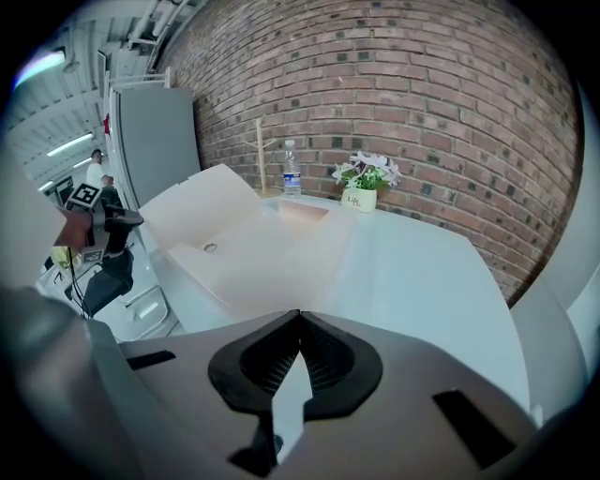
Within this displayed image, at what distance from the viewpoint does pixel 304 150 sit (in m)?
0.546

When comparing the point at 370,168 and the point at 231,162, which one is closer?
the point at 370,168

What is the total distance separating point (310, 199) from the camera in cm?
57.6

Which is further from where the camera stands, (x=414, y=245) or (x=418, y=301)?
(x=414, y=245)

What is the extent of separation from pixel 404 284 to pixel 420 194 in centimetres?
40.4

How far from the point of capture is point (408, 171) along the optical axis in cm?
39.5

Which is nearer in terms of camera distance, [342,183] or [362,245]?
[362,245]

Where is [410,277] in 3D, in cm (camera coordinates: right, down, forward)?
(21.0, 6.7, 22.5)

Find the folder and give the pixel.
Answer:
[245,245]

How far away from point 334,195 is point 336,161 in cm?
14.0

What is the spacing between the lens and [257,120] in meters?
0.472

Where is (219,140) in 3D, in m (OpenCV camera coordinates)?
(-0.517, -0.659, 0.730)

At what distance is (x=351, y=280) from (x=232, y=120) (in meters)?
0.981

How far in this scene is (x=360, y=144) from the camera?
0.434 m

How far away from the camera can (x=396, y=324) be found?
0.513 feet

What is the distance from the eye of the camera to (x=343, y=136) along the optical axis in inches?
17.58

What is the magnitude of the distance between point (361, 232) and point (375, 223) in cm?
8.7

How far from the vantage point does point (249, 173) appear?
753 millimetres
